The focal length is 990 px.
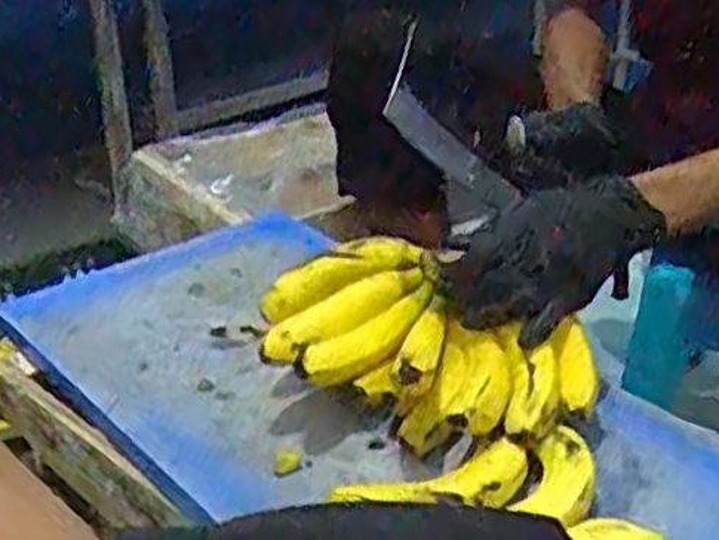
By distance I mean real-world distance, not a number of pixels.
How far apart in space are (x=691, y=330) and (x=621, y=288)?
0.158m

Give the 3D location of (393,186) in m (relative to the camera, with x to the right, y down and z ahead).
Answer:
(0.034, -0.083, 0.982)

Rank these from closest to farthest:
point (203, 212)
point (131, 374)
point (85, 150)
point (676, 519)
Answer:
point (676, 519) → point (131, 374) → point (203, 212) → point (85, 150)

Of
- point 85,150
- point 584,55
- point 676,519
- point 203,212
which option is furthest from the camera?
point 85,150

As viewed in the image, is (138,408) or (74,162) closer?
(138,408)

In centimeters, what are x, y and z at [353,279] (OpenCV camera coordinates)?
(-0.4, 0.7, 71.4)

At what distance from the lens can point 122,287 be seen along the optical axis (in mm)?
893

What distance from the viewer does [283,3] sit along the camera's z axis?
3.753 ft

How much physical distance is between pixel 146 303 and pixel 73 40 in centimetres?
75.1

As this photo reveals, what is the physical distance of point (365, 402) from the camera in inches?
26.64

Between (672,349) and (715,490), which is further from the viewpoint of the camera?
(672,349)

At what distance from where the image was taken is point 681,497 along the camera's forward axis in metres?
0.607

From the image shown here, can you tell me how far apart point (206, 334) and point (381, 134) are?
275mm

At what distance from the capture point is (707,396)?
1.199 m

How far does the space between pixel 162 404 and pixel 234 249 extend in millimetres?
232

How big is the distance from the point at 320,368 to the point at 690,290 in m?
0.556

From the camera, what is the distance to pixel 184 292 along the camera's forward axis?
866 mm

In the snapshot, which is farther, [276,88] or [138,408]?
[276,88]

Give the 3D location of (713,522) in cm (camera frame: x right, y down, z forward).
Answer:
(20.9, 14.9, 58.0)

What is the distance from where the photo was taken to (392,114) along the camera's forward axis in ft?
2.940

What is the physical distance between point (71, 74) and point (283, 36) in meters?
0.469

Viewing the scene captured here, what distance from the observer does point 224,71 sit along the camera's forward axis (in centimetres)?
127.9

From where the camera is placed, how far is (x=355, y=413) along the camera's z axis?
68.0 cm
